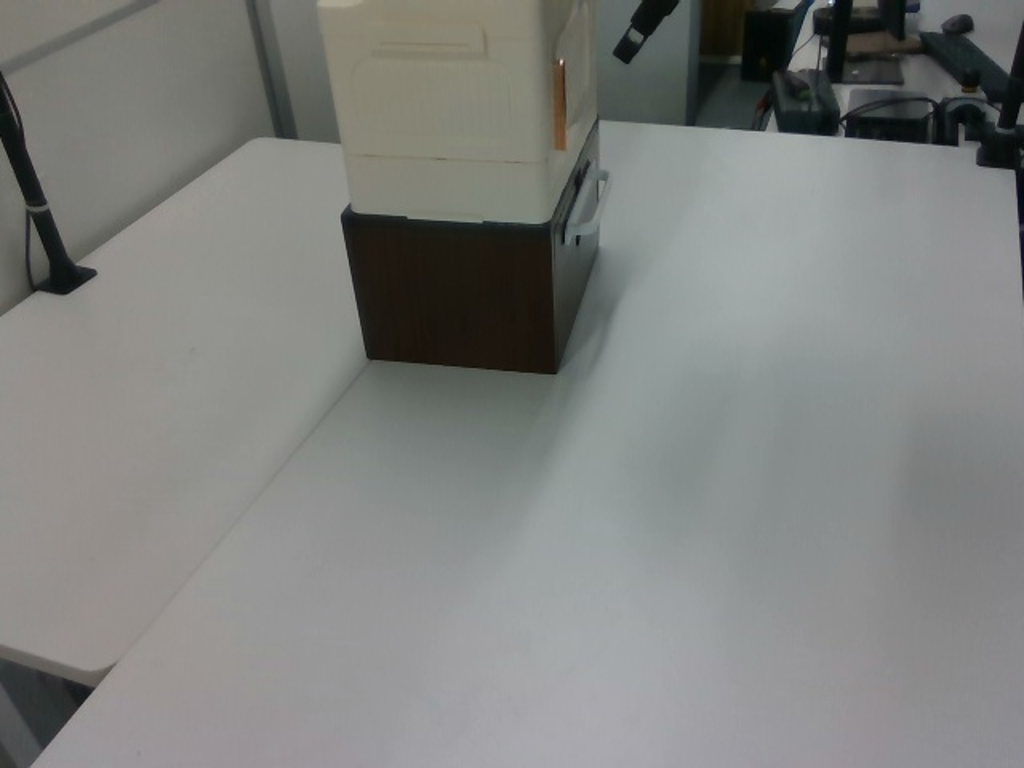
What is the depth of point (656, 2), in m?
0.985
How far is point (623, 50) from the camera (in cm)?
104.3
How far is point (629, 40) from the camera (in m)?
1.036
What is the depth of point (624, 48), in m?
1.044
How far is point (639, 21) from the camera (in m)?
1.006
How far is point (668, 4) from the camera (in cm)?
97.7
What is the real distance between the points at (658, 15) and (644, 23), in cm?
2.0
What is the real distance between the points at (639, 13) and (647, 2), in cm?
1.6
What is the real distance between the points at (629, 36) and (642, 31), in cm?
1.6
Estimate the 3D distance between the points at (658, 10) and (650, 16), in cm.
8.7
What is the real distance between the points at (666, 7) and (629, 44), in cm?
6.7
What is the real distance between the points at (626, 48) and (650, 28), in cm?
4.4
